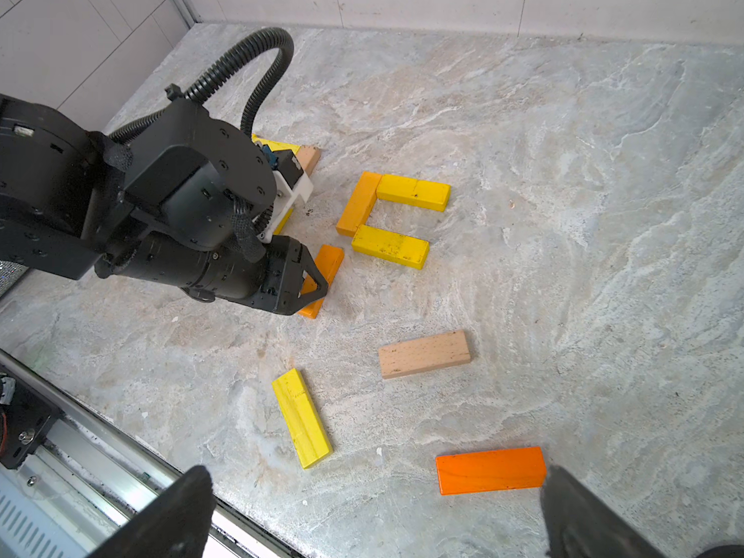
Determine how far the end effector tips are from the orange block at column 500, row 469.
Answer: 24.0 cm
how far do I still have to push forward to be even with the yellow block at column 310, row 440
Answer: 16.7 cm
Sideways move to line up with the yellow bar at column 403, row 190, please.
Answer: 3.8 cm to the right
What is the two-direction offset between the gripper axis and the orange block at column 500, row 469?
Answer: 10.9 cm to the right; 16.9 cm down
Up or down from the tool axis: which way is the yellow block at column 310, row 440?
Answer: down
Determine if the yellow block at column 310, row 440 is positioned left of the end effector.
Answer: yes
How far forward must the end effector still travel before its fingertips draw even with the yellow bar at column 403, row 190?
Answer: 37.2 cm
